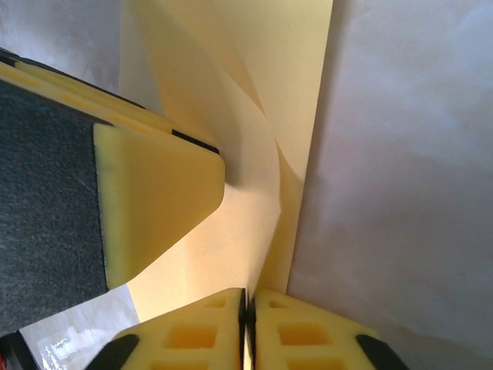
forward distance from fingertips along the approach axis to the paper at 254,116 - 1.8 cm
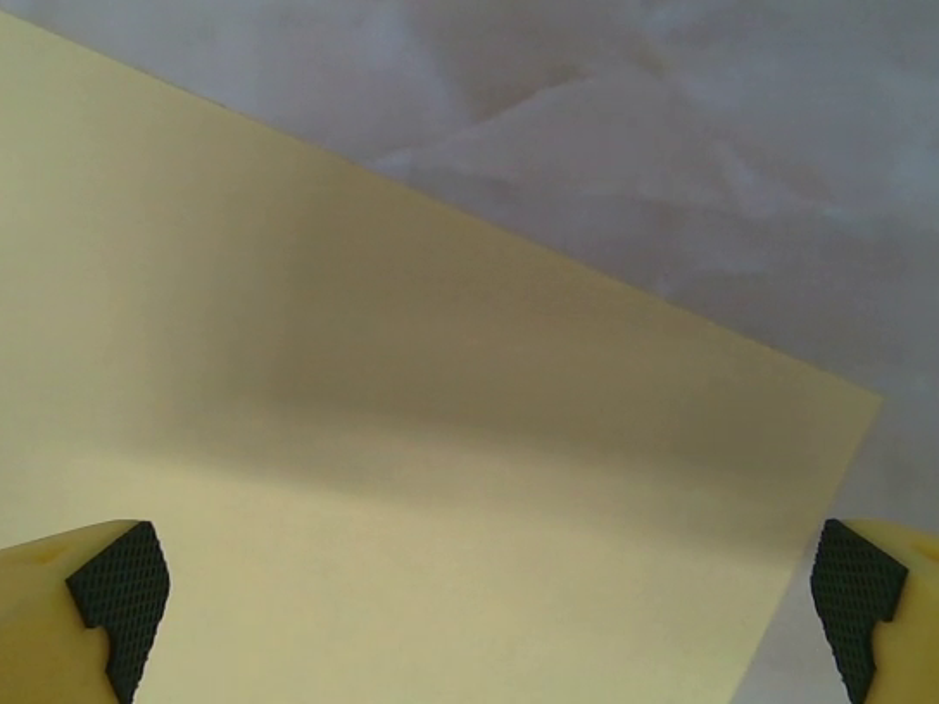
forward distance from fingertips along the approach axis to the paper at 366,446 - 2.5 cm
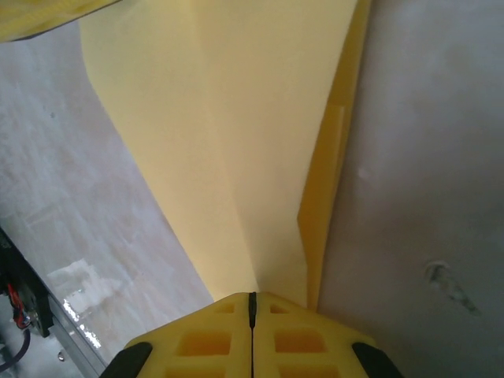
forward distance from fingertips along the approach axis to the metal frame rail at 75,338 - 11.7 cm
